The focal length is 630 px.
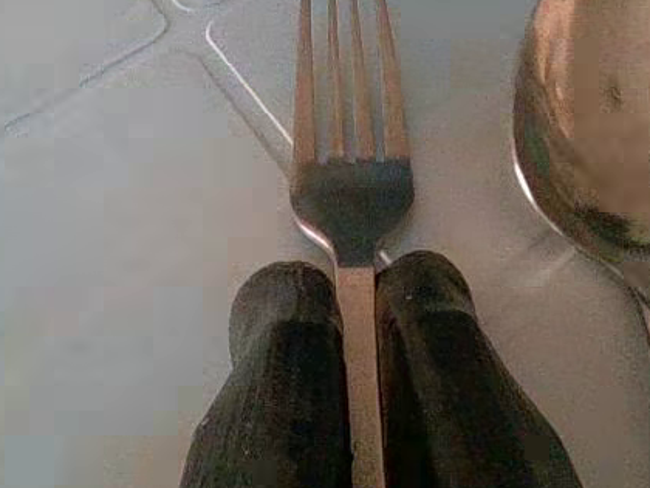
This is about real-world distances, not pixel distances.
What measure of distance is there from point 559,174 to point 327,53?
59 millimetres

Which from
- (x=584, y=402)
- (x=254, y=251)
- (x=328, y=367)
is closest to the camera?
(x=328, y=367)

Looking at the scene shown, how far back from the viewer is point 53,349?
112 mm

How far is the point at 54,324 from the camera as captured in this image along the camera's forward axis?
4.51 inches

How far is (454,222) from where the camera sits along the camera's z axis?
11.5cm

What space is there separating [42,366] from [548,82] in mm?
105

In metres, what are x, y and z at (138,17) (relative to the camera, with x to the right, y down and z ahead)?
(-0.049, -0.060, 0.163)

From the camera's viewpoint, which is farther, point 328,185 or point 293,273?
point 328,185

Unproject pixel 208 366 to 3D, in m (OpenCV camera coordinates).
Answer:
(-0.020, 0.021, 0.107)

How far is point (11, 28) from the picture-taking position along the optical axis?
169 millimetres

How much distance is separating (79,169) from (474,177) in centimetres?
8.4

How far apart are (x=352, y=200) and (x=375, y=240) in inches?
0.41

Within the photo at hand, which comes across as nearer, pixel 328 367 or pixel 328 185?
pixel 328 367

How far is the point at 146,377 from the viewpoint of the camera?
0.107 meters

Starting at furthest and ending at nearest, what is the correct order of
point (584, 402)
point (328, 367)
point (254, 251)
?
point (254, 251) → point (584, 402) → point (328, 367)

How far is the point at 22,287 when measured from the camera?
12.0 cm

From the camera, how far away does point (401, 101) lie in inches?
5.10

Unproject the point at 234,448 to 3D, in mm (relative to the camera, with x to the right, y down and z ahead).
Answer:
(-9, 20, 61)

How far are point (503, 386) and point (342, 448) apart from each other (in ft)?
0.063

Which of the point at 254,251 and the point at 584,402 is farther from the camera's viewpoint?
the point at 254,251

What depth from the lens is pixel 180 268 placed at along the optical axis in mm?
118

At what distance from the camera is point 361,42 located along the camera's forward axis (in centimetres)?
14.3

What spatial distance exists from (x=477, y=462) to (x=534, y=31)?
0.089 m
